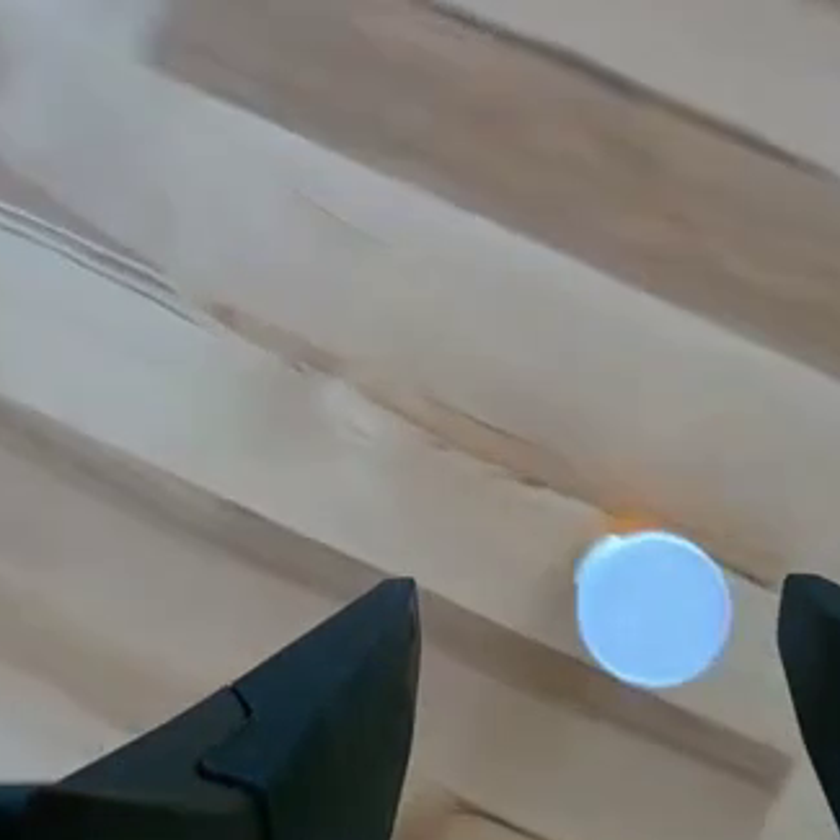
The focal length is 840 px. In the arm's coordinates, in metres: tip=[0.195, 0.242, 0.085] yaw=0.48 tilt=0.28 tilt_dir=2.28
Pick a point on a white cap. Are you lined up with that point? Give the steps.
White cap: at (652, 593)
Going straight down, the gripper lands at: (609, 555)
Error right in the picture ~ 0.007 m
Error up in the picture ~ -0.006 m
Picture right, in the arm's axes = (cos(yaw), sin(yaw)) = (cos(0.48), sin(0.48)) = (0.887, 0.462)
Picture up, in the arm's axes = (-sin(yaw), cos(yaw)) = (-0.462, 0.887)
Move = error right * picture right + error up * picture up = 0.007 * (0.887, 0.462) + (-0.006) * (-0.462, 0.887) = (0.009, -0.002) m
Target = tip + move = (0.195, 0.242) + (0.009, -0.002) = (0.204, 0.240) m
Distance to move = sqrt(0.009**2 + (-0.002)**2) = 0.009 m
Lined up (within 0.02 m)? 0.009 < 0.02, so yes
